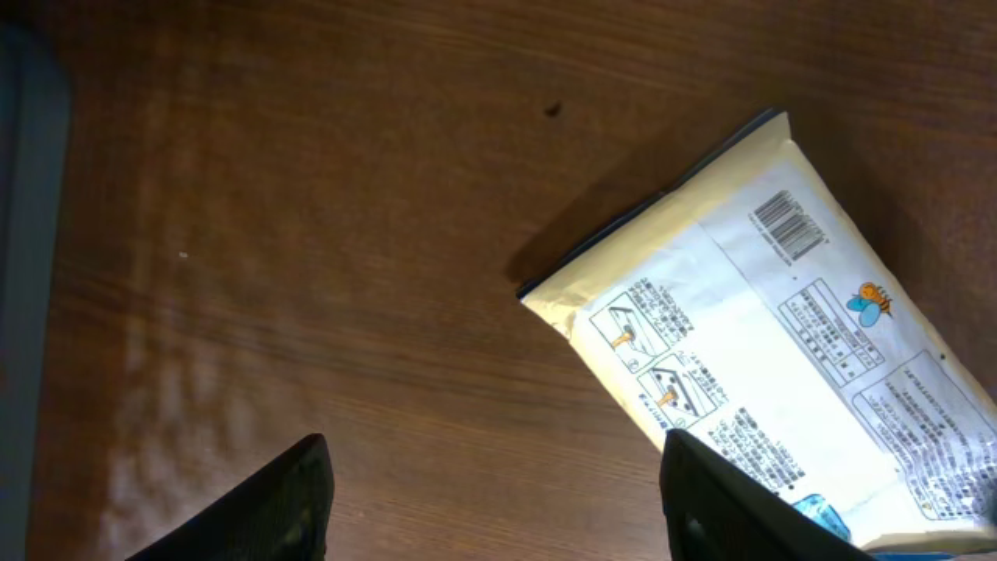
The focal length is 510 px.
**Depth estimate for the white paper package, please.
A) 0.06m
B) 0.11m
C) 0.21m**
C)

